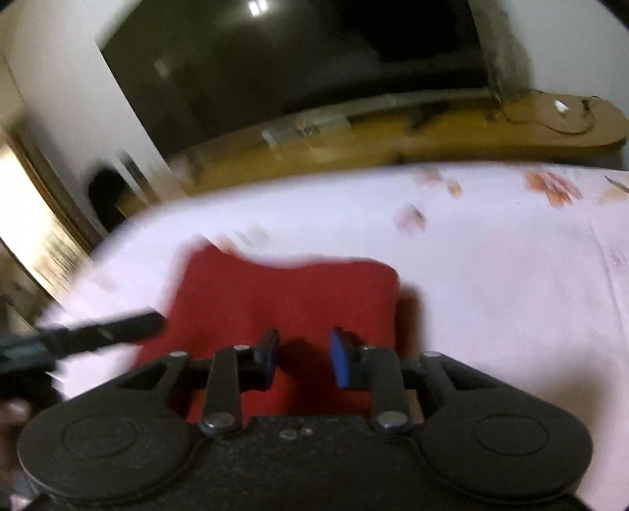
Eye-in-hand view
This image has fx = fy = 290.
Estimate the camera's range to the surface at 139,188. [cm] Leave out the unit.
142.7
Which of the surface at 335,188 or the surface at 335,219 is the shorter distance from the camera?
surface at 335,219
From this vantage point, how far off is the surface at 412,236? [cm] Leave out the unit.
27.0
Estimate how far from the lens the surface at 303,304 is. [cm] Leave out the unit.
20.8
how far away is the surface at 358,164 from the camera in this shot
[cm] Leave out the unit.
62.4
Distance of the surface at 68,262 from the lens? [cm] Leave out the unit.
210.2
